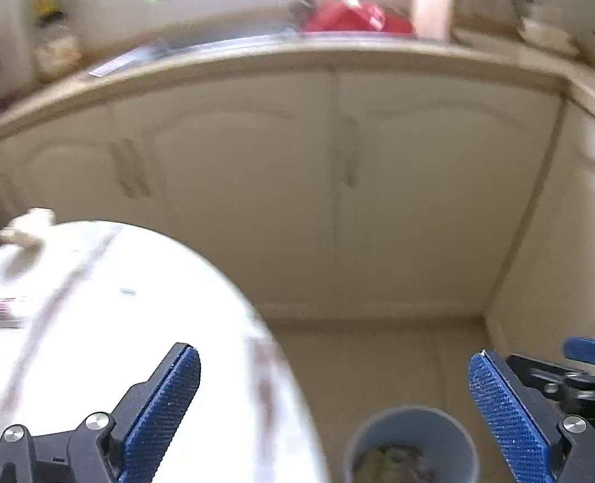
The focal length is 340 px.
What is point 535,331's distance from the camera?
2.079 ft

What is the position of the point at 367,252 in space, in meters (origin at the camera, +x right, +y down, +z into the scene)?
(0.155, 0.024, 0.787)

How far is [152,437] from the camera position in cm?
7.6

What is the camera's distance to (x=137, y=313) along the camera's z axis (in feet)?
0.850

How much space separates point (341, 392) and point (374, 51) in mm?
804

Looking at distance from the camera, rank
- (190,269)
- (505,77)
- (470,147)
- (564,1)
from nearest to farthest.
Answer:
1. (190,269)
2. (505,77)
3. (470,147)
4. (564,1)

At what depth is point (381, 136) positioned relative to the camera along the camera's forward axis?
1.966ft

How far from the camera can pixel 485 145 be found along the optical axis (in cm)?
57.9

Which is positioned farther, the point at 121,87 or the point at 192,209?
the point at 192,209

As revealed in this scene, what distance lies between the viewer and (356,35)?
1.947 feet

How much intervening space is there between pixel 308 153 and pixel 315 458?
0.546m

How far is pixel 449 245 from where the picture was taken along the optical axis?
0.749 meters

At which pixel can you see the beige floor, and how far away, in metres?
(387, 366), 0.918 metres

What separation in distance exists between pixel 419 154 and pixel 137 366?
22.51 inches

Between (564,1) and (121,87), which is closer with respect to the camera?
(121,87)

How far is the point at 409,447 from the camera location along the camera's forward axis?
66.0 cm

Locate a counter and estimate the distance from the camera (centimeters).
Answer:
(332,59), 51.6 centimeters

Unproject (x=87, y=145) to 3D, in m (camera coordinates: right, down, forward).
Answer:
(-0.457, -0.209, 0.655)

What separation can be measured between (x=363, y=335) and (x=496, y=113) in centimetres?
70.4
